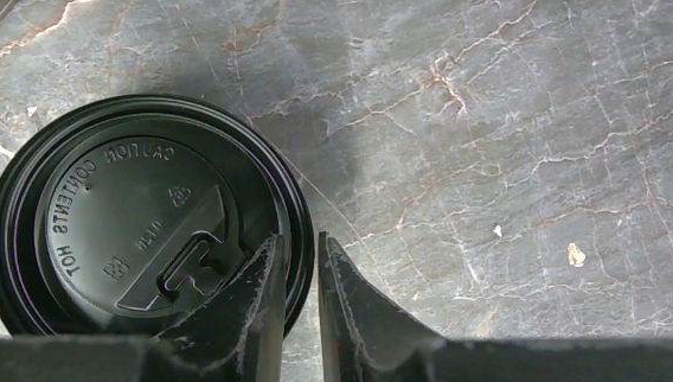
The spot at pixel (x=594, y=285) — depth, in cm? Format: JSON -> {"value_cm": 21.0}
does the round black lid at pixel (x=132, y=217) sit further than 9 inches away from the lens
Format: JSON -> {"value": false}
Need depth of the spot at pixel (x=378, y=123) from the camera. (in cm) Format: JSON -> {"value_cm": 18.5}
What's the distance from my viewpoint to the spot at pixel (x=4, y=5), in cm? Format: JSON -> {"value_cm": 15.9}
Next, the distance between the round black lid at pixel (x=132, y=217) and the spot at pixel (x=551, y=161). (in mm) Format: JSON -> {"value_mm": 150}
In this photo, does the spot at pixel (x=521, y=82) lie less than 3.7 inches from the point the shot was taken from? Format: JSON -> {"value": false}
